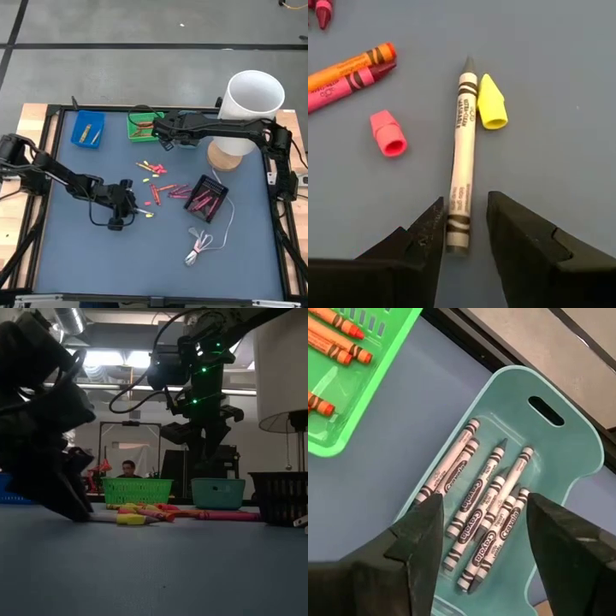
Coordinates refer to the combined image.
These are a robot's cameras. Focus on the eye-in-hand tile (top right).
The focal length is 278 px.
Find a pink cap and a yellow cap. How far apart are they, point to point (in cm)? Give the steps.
Pink cap: pixel (388, 134), depth: about 10.5 cm
Yellow cap: pixel (492, 102), depth: about 11.0 cm
Difference across the image: about 4.2 cm
Depth difference = 11.0 - 10.5 = 0.5 cm
Distance = sqrt(difference across the image^2 + depth difference^2) = sqrt(4.2^2 + 0.5^2) = 4.2 cm
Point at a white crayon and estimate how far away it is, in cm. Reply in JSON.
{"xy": [460, 162], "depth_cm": 10.1}
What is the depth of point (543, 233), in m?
0.07
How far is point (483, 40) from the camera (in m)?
0.13
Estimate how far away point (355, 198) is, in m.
0.10
